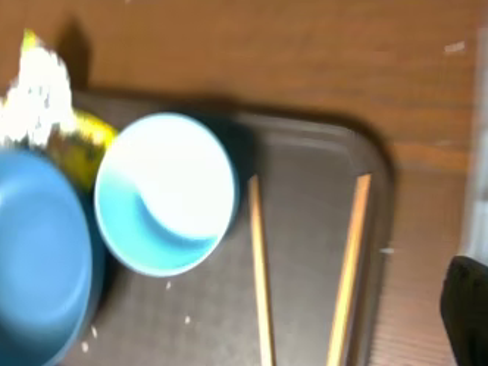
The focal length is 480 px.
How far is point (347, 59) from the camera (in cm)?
37.2
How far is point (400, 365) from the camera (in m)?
0.33
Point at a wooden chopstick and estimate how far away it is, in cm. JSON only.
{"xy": [357, 216], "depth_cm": 35.2}
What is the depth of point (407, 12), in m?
0.36
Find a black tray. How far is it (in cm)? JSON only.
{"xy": [155, 353], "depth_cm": 40.4}
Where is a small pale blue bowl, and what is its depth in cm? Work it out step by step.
Position in the image: (168, 185)
Opposite edges: (123, 264), (205, 127)
Apparent size = √((205 − 123)² + (264 − 127)²) = 160 px
Real size ≈ 12.5 cm
Distance from the camera = focal length × real size ÷ apparent size = 480 × 12.5 ÷ 160 = 37.5 cm
